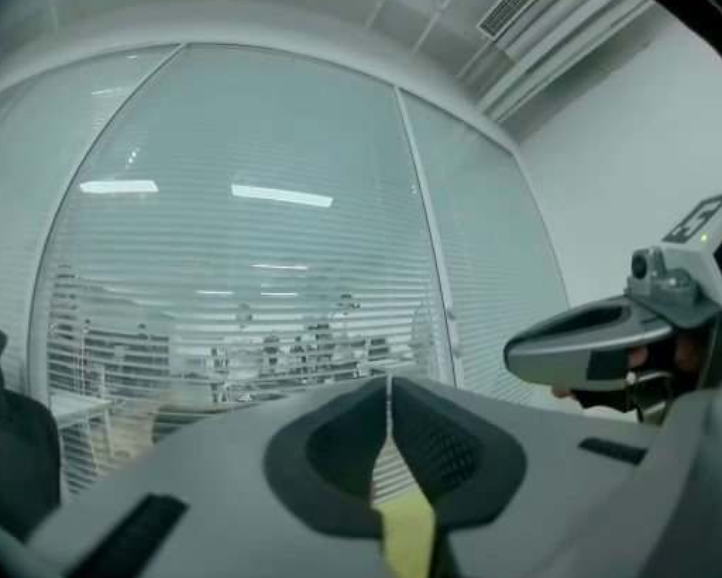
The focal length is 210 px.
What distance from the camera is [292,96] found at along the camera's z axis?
1.861 feet

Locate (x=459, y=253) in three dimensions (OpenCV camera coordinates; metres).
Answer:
(0.317, -0.116, 0.637)

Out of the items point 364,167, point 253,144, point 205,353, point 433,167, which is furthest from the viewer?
point 433,167

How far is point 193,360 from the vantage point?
354mm

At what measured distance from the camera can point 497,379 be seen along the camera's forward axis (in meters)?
0.569

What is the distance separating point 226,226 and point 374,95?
85.2cm

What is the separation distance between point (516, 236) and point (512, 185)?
41.9 cm

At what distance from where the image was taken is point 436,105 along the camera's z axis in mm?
896

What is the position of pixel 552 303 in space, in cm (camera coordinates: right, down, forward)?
(95.2, 9.0, 82.4)

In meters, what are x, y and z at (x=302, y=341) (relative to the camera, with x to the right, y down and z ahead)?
(-0.122, 0.110, 0.434)

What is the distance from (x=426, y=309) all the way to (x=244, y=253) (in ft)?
1.499

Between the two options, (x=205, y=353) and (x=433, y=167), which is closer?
(x=205, y=353)

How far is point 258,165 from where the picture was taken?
0.475 metres

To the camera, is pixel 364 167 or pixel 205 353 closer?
pixel 205 353

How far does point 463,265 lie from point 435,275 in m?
0.134

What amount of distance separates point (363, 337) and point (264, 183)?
1.442 ft

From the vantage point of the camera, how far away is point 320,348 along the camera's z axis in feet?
1.451

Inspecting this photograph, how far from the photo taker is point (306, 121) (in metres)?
0.561

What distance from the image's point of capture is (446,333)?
54.2 centimetres

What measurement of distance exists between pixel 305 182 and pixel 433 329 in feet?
1.682

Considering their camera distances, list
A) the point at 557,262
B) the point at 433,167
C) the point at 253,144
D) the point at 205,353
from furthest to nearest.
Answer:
1. the point at 557,262
2. the point at 433,167
3. the point at 253,144
4. the point at 205,353

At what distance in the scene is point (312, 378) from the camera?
425 millimetres

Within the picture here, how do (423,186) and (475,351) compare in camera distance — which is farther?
(423,186)
